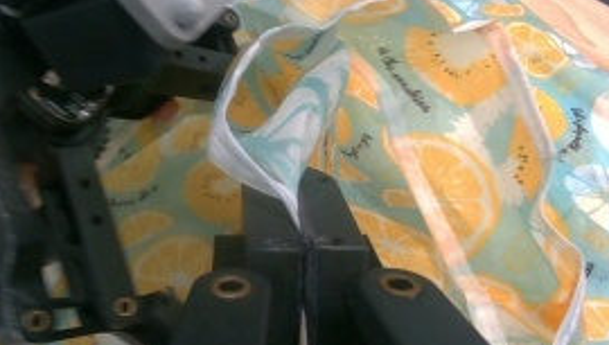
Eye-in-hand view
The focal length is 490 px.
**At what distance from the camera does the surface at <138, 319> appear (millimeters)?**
113 millimeters

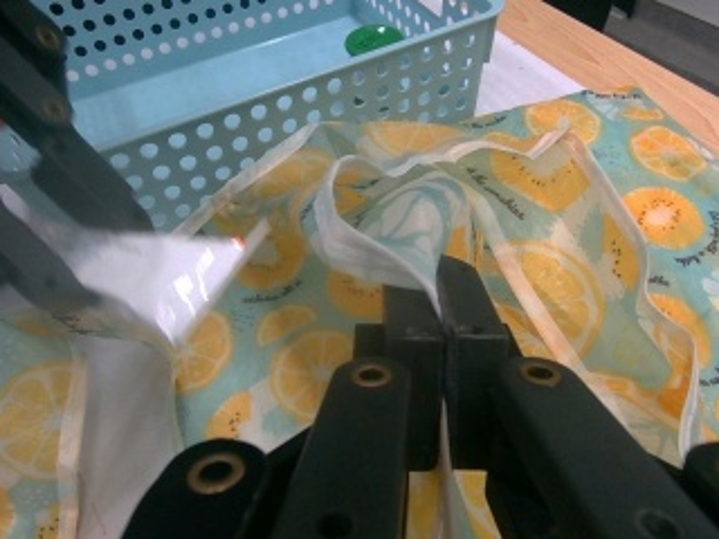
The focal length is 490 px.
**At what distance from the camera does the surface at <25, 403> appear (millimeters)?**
215 millimeters

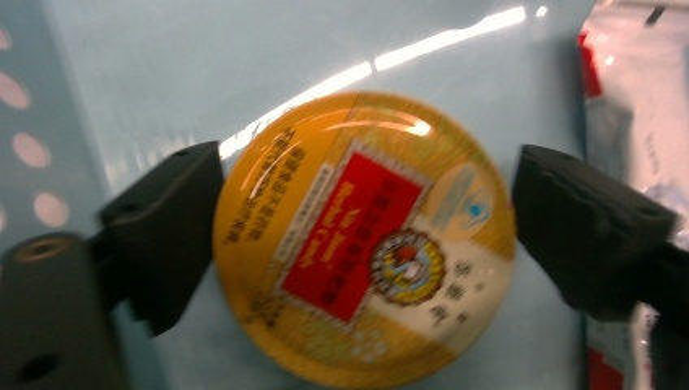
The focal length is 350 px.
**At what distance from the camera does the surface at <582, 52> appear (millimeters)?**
102 millimeters

